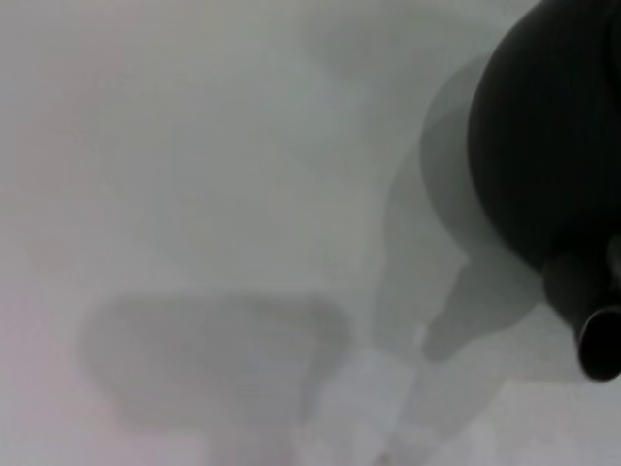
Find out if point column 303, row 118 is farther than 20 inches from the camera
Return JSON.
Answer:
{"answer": false}
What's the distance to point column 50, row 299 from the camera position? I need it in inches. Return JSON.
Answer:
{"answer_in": 9.7}
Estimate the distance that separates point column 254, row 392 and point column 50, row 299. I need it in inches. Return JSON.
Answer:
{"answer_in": 3.6}
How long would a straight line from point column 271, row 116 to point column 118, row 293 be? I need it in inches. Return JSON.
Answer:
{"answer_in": 4.4}
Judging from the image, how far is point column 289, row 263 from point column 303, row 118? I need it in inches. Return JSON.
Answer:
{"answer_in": 3.0}
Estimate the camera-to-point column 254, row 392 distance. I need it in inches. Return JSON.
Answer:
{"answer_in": 9.4}
